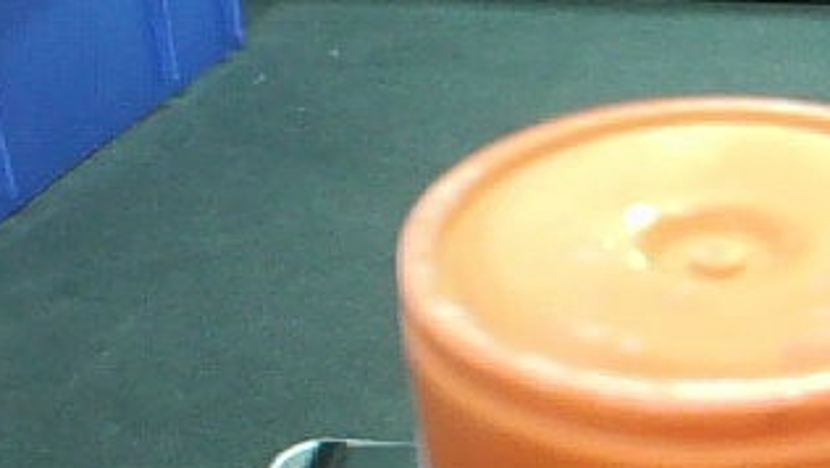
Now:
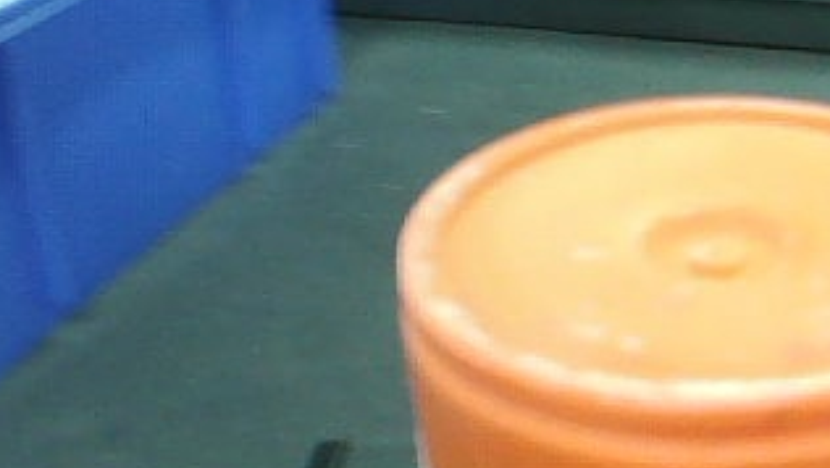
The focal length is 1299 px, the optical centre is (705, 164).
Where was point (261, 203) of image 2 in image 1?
[183, 126]
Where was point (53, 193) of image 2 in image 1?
[0, 95]
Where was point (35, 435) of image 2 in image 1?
out of view
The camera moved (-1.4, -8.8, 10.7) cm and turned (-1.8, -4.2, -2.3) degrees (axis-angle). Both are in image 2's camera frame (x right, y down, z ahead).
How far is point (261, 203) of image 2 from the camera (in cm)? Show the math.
Match in image 1: (183, 126)
Lens distortion: small
Without the rotation = (183, 126) rotated by (1.8, 4.2, 2.3) degrees = (293, 68)
Disparity in y = 68 − 203 = -135 px
Pixels from centre = 68 − 164 = -96 px
Depth = (focal length × move down − pixels from centre × move ahead) / disparity = (1299 × (-8.8) − (-96) × 10.7) / (-135) = (-11431.2 − (-1027.2)) / (-135) = -10404 / (-135) = 77.1 cm
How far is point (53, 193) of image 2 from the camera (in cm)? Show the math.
Match in image 1: (0, 95)
Lens distortion: small
Without the rotation = (0, 95) rotated by (1.8, 4.2, 2.3) degrees = (121, 32)
Disparity in y = 32 − 193 = -161 px
Pixels from centre = 32 − 164 = -132 px
Depth = (focal length × move down − pixels from centre × move ahead) / disparity = (1299 × (-8.8) − (-132) × 10.7) / (-161) = (-11431.2 − (-1412.4)) / (-161) = -10018.8 / (-161) = 62.2 cm
